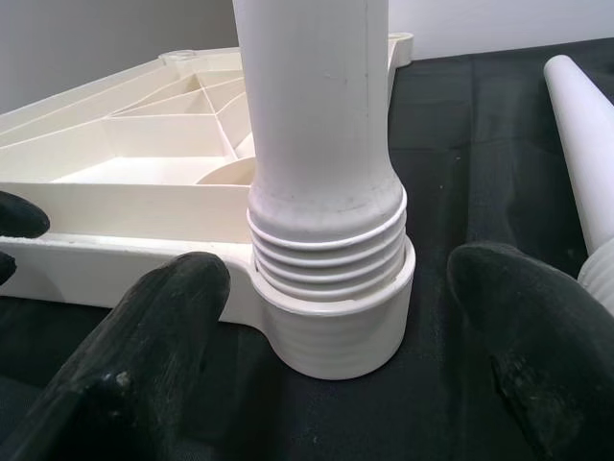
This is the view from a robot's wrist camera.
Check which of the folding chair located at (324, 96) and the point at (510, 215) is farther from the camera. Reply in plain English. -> I can't tell, because I don't see any folding chair.
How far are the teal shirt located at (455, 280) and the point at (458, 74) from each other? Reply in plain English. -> I can't answer that: there isn't a teal shirt in the photo.
Which is the far one, the point at (363, 70) or the point at (336, 315)? Reply in plain English. -> Of the two, the point at (363, 70) and the point at (336, 315), the farther is the point at (336, 315).
Give the depth of the point at (341, 213) relative to the camera. Reply in plain English. -> From the lens, the point at (341, 213) is about 9.9 centimeters away.
the depth at the upright leg located at (320, 145)? Reply in plain English. -> From the viewpoint of this photo, the upright leg located at (320, 145) is 9.2 centimeters away.
